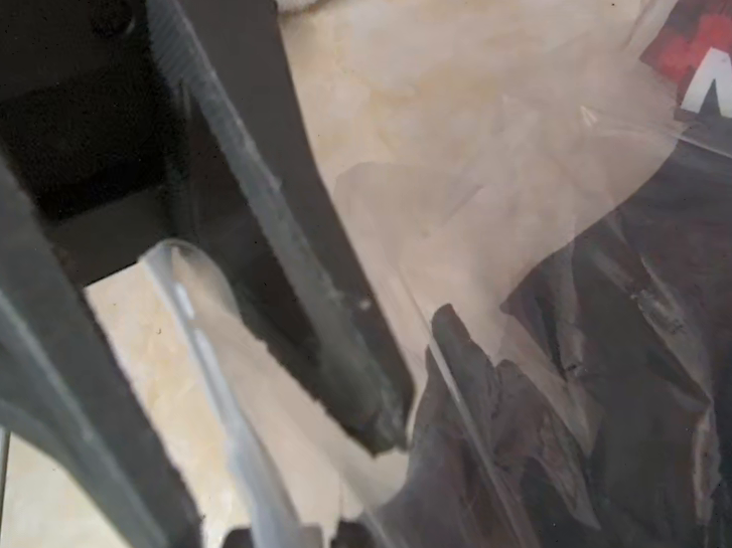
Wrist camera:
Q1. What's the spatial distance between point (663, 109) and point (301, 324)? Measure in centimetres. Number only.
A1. 36.0

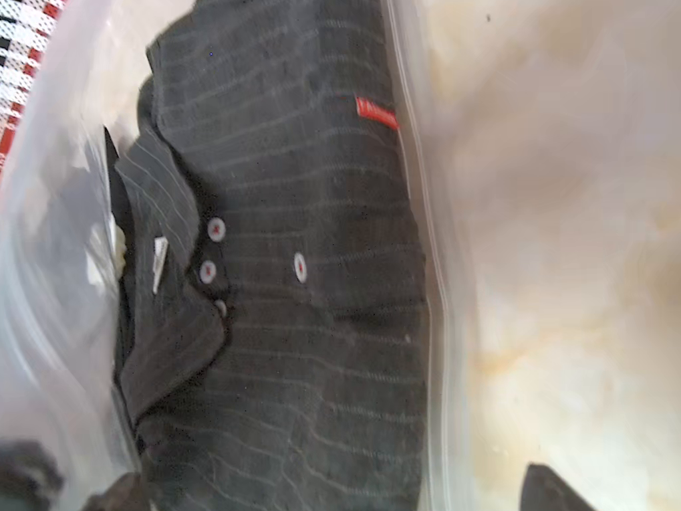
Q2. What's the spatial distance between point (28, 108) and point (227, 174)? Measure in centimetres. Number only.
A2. 53.7

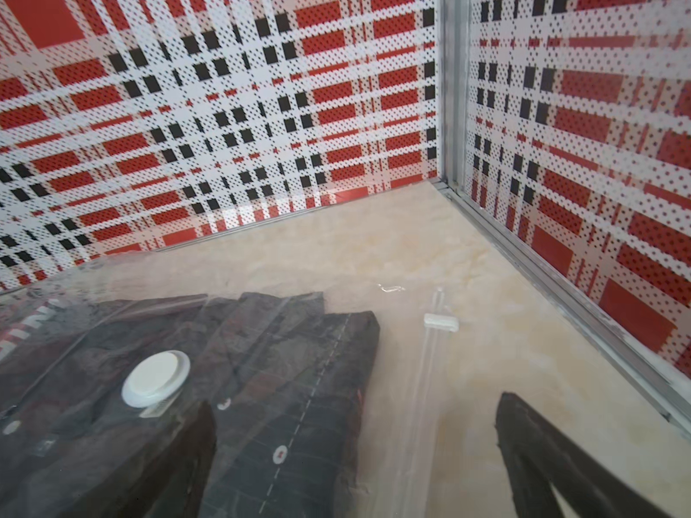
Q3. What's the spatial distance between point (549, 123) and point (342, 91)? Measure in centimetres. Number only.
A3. 31.3

